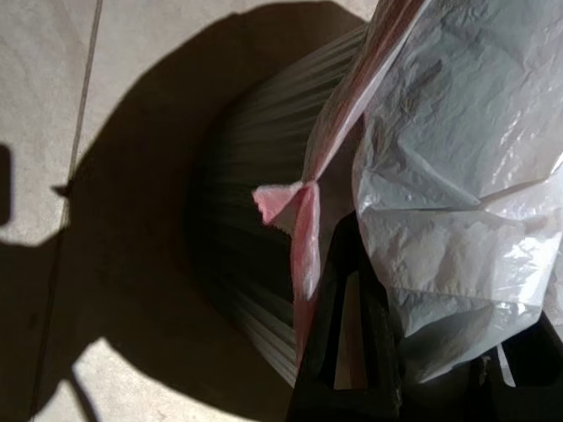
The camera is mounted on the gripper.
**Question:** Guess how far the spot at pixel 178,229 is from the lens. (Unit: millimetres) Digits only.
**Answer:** 376

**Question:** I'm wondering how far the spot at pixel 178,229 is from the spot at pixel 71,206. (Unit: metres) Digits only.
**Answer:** 0.064

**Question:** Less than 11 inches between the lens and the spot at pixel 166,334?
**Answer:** no

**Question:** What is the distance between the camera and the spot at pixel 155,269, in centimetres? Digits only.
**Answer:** 37.0

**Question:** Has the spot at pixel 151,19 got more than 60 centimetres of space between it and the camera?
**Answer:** no

